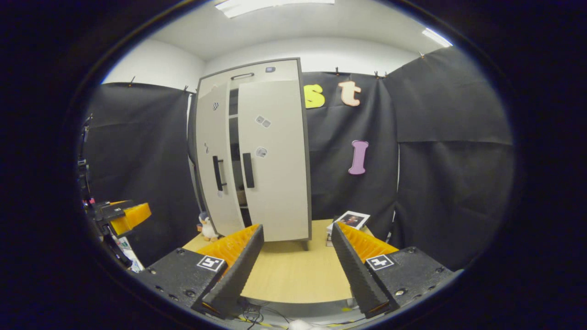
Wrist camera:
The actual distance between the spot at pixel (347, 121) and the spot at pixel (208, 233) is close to 134.7 centimetres.
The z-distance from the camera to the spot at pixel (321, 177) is 114.5 centimetres.
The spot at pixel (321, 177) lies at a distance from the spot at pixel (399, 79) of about 116.6 centimetres.
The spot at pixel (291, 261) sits 58.3 centimetres from the camera.
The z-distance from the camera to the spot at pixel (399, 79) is 71.7 centimetres.
